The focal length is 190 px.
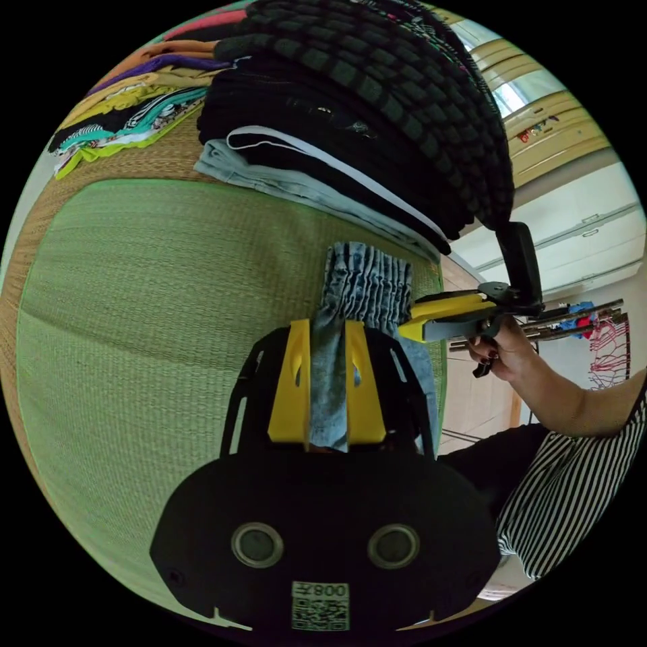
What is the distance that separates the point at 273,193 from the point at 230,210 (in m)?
0.061

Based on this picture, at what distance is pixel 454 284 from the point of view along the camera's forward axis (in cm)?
139.7

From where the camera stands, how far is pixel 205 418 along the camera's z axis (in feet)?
0.482

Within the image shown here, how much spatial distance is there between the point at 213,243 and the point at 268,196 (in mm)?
96

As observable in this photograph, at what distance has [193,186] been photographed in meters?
0.161

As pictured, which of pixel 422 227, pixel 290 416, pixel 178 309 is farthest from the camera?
pixel 422 227

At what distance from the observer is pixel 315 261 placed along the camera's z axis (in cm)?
21.5

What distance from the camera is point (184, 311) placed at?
152mm

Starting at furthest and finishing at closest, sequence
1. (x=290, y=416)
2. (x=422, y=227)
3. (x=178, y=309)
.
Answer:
(x=422, y=227) → (x=178, y=309) → (x=290, y=416)

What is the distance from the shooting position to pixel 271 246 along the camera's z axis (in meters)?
0.195

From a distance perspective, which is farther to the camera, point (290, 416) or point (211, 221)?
point (211, 221)

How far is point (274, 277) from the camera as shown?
192 mm

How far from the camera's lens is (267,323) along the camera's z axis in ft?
0.601

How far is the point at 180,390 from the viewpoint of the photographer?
142 millimetres

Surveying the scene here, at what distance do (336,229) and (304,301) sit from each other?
0.377 ft

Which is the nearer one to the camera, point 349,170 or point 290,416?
point 290,416

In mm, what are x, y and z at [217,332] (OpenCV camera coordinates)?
(-105, 4, 163)

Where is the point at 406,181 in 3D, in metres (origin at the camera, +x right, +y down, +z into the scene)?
(0.094, -0.176, 0.174)

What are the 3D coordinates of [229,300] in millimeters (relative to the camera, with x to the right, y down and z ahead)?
(-96, -27, 171)

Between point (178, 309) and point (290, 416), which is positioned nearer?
point (290, 416)

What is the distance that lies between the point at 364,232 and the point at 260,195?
0.154m

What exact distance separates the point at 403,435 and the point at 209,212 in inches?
10.37

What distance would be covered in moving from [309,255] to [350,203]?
0.096 metres
